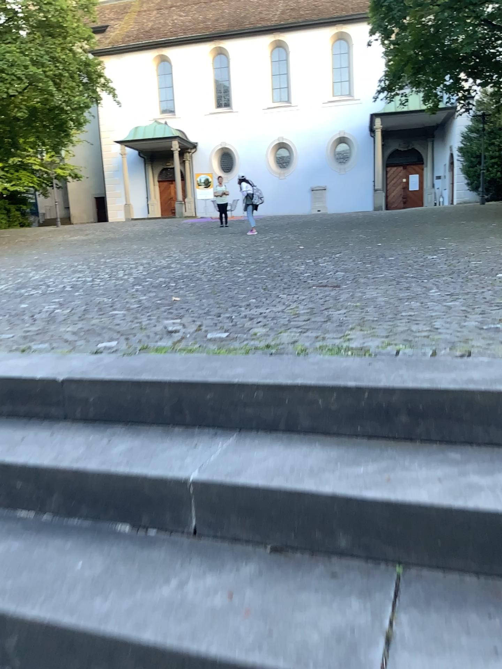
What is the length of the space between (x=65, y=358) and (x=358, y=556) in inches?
54.0

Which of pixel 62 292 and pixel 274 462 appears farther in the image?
pixel 62 292

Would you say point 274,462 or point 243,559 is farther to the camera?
point 274,462

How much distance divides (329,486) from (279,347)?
3.07ft

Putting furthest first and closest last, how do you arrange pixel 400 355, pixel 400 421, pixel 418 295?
pixel 418 295 > pixel 400 355 > pixel 400 421

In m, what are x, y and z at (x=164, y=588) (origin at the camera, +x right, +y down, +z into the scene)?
(-0.18, 0.54, 1.15)

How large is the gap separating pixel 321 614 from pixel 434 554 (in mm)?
263

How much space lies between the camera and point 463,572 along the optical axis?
1.11 meters

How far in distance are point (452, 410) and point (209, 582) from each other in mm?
703

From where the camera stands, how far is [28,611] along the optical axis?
112cm

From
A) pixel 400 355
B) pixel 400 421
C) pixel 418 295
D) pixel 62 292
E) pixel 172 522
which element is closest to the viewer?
pixel 172 522

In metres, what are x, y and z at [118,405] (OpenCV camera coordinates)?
(-0.41, 0.24, 1.71)

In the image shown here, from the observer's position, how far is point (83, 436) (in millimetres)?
1636

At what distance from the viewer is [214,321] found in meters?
2.99

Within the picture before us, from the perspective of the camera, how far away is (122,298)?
13.6 feet

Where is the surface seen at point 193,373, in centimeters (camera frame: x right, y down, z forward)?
(-18, 15, 174)

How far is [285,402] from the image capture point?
60.2 inches

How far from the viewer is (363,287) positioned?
12.8 ft

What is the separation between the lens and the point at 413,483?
1.23m

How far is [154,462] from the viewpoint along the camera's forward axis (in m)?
1.43

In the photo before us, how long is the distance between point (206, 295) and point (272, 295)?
498mm

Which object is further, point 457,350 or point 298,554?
point 457,350

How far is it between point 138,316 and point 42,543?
2.08m
